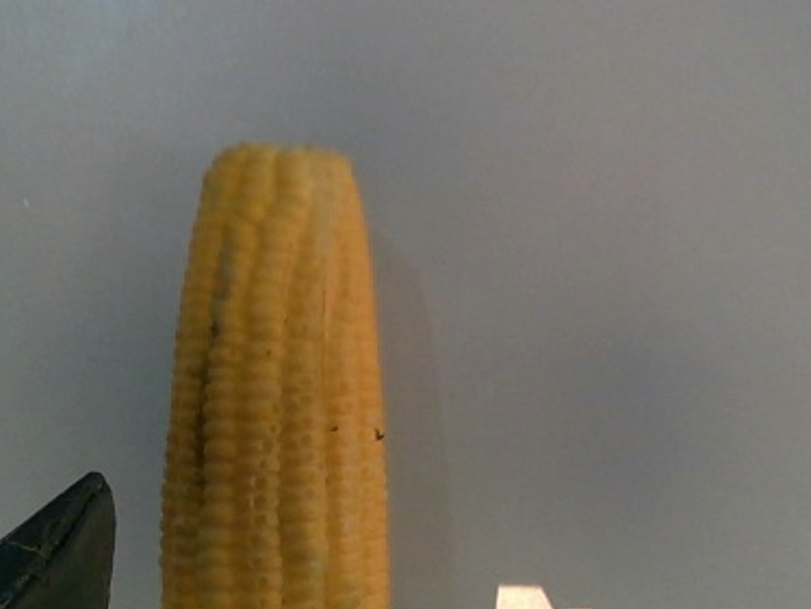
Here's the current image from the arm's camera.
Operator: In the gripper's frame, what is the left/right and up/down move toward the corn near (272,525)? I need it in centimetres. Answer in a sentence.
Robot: That's 3.3 cm left and 5.0 cm down.
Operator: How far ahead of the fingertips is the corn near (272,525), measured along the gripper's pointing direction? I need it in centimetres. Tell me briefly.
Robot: 5.0 cm.
